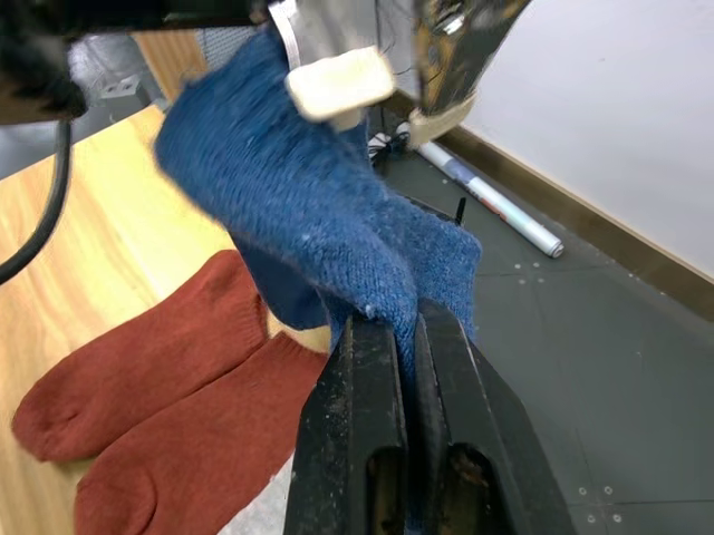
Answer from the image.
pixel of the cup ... not in this picture
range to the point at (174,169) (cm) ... 11.3
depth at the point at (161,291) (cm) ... 33.2
